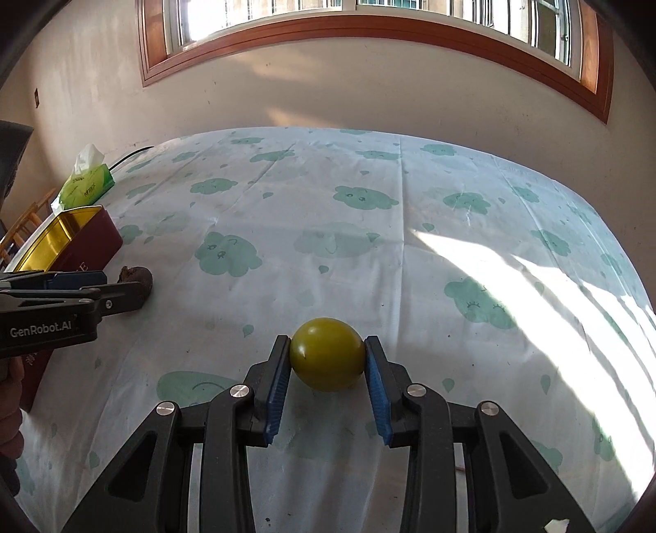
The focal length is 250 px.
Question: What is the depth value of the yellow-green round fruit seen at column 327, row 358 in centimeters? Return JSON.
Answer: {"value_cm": 10.1}

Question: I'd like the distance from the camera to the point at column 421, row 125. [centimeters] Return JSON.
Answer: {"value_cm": 51.9}

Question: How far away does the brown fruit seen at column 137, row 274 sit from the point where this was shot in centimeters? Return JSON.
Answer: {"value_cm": 15.6}

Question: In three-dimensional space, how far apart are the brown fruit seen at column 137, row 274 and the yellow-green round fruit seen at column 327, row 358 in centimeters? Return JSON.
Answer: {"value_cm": 16.0}

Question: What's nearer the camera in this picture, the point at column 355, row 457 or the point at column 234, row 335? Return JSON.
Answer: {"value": "point at column 355, row 457"}

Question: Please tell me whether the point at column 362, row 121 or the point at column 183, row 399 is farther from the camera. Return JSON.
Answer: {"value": "point at column 362, row 121"}

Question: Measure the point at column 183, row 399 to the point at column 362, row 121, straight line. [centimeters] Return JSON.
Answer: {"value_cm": 67.8}

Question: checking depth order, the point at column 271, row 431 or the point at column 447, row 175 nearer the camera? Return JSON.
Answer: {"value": "point at column 271, row 431"}

